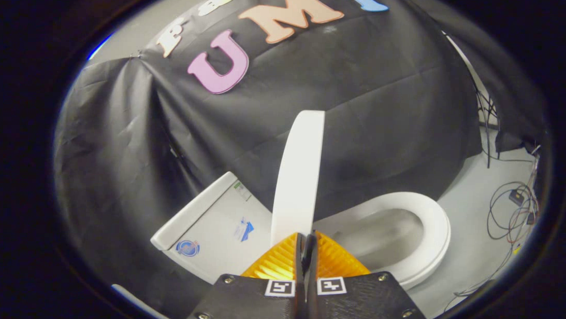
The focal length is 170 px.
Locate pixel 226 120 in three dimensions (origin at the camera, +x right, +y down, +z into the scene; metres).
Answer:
(-0.258, -0.199, 0.717)

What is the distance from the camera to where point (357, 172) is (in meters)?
0.631

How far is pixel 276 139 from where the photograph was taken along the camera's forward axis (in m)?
0.679

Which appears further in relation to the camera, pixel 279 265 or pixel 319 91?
pixel 319 91

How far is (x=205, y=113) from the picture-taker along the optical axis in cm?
73.3

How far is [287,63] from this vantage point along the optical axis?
0.547 meters

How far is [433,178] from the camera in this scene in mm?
528

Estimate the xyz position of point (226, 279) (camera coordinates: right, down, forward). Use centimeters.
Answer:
(-3.3, 6.9, 6.3)

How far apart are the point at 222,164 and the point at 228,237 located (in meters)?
0.481

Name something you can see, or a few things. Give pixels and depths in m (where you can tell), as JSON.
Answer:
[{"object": "tank", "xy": [213, 224], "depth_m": 0.323}, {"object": "seat", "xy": [432, 230]}, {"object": "toilet lid", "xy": [298, 172]}]

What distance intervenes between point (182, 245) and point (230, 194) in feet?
0.729

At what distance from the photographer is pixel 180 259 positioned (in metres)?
0.207

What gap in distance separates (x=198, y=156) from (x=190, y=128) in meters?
0.171

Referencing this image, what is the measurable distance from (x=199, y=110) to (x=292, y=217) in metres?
0.808

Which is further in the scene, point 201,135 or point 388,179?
point 201,135

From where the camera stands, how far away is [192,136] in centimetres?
71.6

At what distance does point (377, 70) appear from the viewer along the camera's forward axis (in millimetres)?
467

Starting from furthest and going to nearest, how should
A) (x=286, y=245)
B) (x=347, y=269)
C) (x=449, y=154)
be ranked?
(x=449, y=154), (x=286, y=245), (x=347, y=269)
